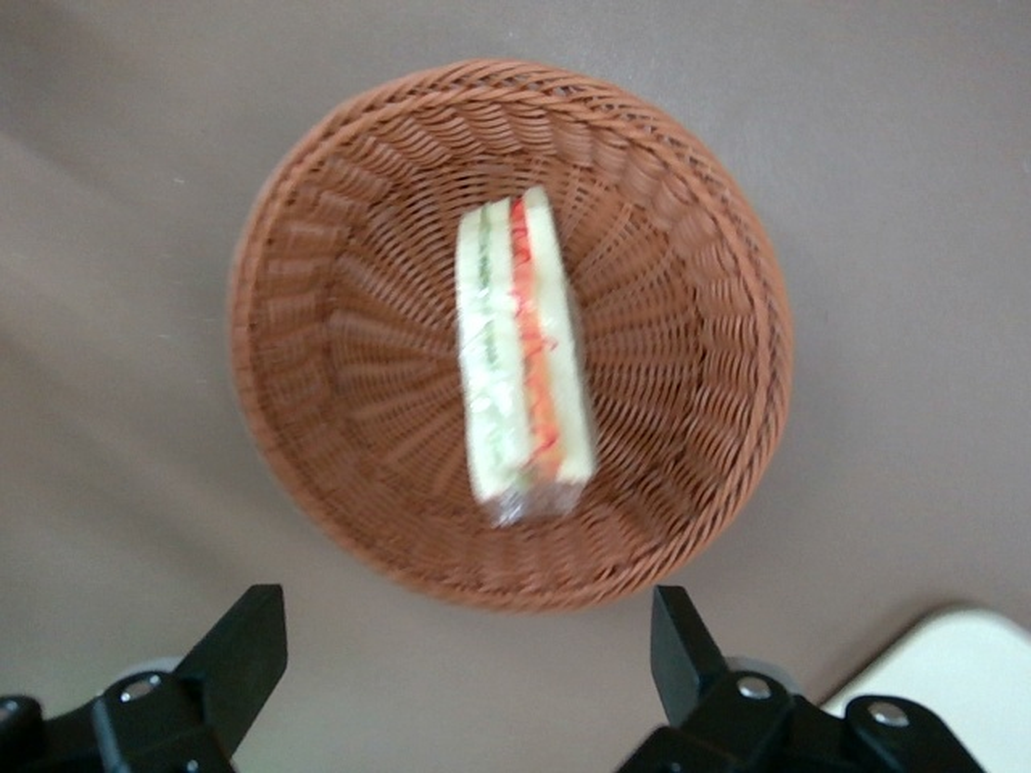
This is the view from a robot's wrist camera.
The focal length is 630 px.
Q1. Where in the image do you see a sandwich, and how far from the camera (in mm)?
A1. (519, 363), 273 millimeters

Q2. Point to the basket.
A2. (324, 322)

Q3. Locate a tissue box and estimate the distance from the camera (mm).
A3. not visible

